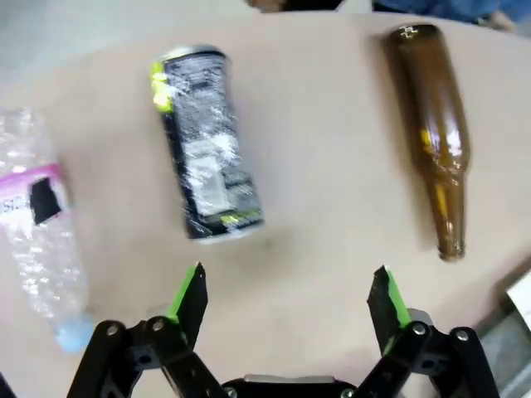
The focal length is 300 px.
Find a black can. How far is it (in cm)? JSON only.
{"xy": [188, 76], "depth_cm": 15.8}
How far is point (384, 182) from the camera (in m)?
0.240
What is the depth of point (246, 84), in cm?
20.7
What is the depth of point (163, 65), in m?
0.154
